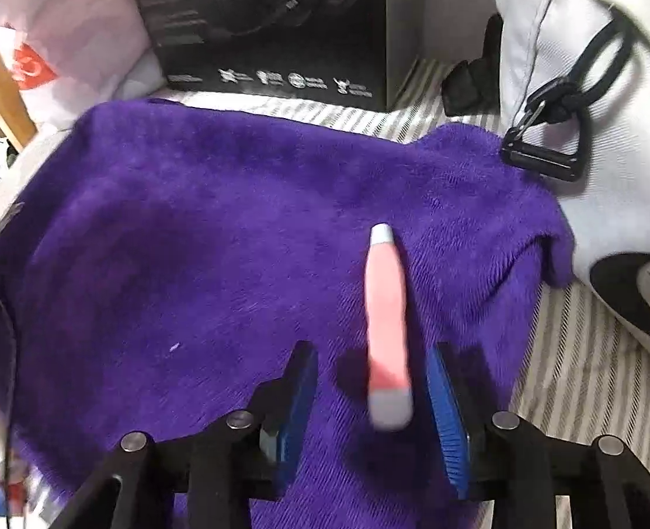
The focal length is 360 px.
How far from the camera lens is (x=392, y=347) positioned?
0.130m

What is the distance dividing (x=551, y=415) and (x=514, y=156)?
0.106 metres

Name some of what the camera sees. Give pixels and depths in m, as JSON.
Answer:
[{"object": "purple towel", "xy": [190, 225], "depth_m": 0.191}]

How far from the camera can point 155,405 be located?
143 millimetres

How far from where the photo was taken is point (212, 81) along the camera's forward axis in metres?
0.257

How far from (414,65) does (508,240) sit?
0.195m

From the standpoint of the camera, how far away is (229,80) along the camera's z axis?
250 millimetres

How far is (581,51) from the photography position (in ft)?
0.246

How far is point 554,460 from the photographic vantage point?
0.062 metres

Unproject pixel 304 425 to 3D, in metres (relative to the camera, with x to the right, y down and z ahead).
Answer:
(-0.007, 0.045, 0.095)

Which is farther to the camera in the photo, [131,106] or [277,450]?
[131,106]

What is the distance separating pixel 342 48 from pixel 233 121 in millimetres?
80

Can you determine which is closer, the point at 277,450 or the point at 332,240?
the point at 277,450

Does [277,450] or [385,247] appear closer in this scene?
[277,450]

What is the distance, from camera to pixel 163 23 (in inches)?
8.56

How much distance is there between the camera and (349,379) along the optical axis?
0.451ft

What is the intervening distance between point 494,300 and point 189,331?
0.134m

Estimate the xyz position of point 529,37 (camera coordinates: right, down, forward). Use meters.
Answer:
(0.071, -0.083, 0.095)
